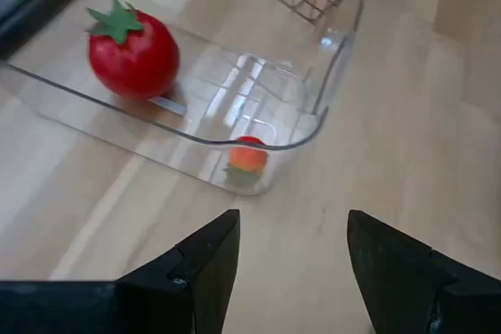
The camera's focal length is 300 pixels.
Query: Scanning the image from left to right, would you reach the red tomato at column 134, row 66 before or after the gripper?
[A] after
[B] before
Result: [B] before
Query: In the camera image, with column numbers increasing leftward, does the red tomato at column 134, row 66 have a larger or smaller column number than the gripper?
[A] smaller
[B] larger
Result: [B] larger
